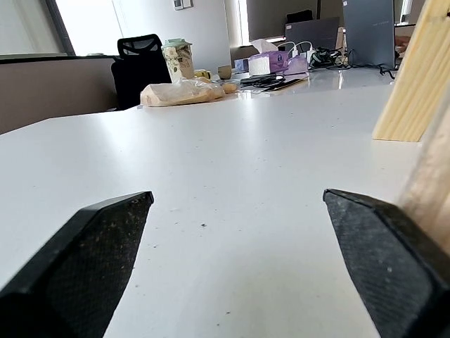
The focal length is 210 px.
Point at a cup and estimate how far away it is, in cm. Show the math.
Position in the image: (178, 59)
Edge pixels: (165, 61), (191, 58)
Size in the image = √((191 - 165)² + (61 - 58)²) = 26 px
Physical size ≈ 7.6 cm
Distance from the camera = focal length · physical size / size in the image = 210 · 7.6 / 26 = 61.4 cm
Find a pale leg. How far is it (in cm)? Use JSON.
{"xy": [419, 78], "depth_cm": 17.9}
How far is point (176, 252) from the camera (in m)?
0.120
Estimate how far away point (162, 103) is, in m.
0.520
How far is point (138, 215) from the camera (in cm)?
9.0
